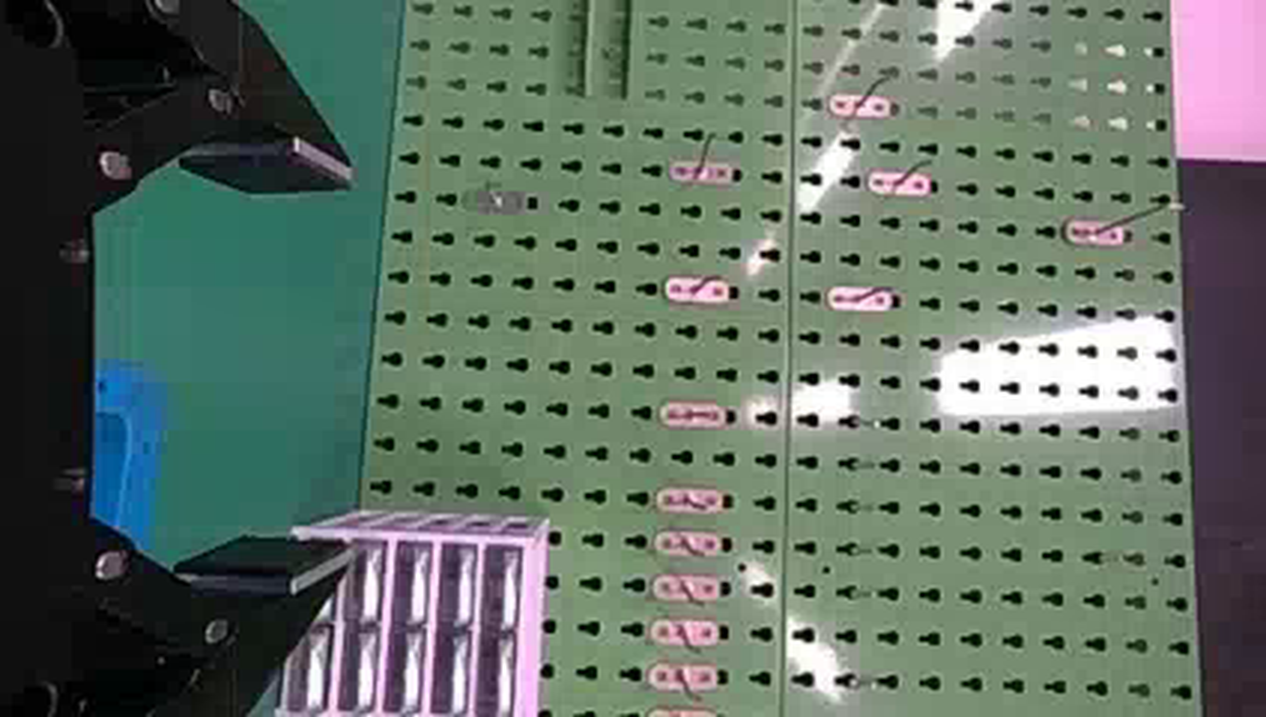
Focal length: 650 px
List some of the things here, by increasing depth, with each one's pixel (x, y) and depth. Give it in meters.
- blue plastic object: [129, 407], 0.248 m
- pink pegboard hook: [664, 676], 0.738 m
- pink pegboard hook: [664, 631], 0.743 m
- pink pegboard hook: [670, 587], 0.746 m
- pink pegboard hook: [685, 545], 0.755 m
- pink pegboard hook: [673, 500], 0.756 m
- pink pegboard hook: [682, 416], 0.767 m
- pink pegboard hook: [682, 291], 0.778 m
- pink pegboard hook: [867, 300], 0.785 m
- pink pegboard hook: [1079, 231], 0.798 m
- green pegboard: [810, 380], 0.798 m
- pink pegboard hook: [685, 171], 0.799 m
- pink pegboard hook: [885, 183], 0.800 m
- pink pegboard hook: [840, 106], 0.810 m

